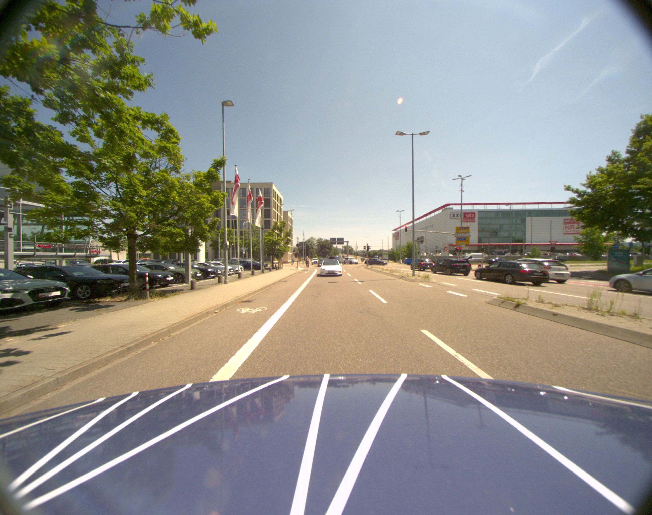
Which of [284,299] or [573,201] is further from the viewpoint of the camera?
[573,201]

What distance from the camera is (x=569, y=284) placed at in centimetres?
1520

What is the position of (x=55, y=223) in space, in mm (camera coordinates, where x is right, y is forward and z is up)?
(-8407, 7073, 1126)

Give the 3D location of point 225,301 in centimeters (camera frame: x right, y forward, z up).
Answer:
(-387, 872, -158)

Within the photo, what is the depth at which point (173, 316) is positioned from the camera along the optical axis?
21.1ft

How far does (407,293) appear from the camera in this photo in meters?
10.3

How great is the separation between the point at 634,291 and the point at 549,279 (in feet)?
13.1

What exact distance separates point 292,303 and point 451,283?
35.1ft

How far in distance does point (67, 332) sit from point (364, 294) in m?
9.10

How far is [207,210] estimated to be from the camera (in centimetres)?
892

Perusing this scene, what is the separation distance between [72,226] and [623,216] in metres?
38.9

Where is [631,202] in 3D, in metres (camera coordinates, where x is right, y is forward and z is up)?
(27.10, 20.40, 5.14)

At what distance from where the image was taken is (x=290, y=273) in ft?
74.3

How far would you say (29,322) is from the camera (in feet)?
19.9

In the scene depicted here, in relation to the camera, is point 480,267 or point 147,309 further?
point 480,267

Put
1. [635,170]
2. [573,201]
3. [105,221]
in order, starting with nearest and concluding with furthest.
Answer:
[105,221], [635,170], [573,201]

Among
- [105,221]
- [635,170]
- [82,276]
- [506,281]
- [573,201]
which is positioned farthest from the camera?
[573,201]

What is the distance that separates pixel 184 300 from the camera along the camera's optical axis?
8.65 metres

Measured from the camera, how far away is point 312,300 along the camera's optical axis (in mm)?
9303

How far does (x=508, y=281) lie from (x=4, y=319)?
70.7 ft

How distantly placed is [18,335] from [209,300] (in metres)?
4.45

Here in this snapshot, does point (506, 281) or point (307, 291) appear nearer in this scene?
point (307, 291)

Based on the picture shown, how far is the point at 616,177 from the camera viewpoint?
810 inches
